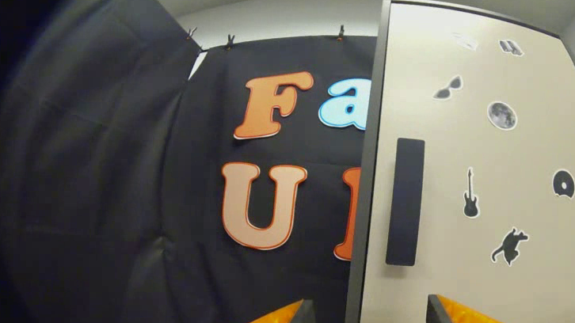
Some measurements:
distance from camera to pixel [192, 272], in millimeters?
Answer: It's about 821 mm away.
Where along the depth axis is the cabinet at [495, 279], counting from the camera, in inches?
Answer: 7.8 in, roughly.
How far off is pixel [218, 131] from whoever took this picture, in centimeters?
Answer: Roughly 94.7 cm from the viewpoint.
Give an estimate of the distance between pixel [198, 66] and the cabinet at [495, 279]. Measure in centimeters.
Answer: Looks like 129.6 cm.
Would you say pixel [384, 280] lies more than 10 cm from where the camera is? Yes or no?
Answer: yes
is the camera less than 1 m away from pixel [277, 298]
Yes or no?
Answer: yes
